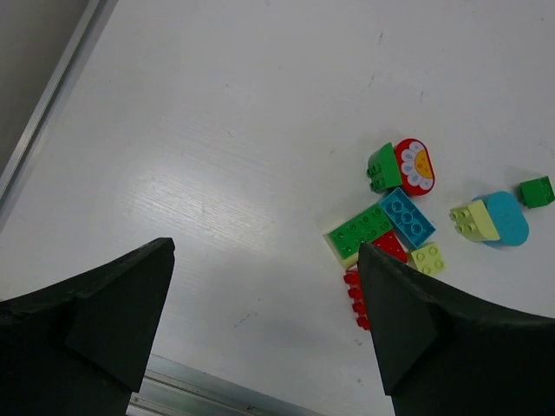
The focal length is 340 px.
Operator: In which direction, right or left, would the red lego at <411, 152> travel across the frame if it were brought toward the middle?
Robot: Left.
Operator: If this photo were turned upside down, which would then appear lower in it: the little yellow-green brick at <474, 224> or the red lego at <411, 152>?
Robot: The red lego.
